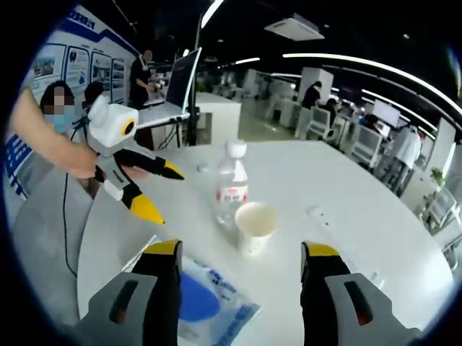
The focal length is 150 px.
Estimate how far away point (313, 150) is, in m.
0.750
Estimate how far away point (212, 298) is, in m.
0.172
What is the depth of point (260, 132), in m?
3.336
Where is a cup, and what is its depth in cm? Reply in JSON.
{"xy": [255, 218], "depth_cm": 24.9}
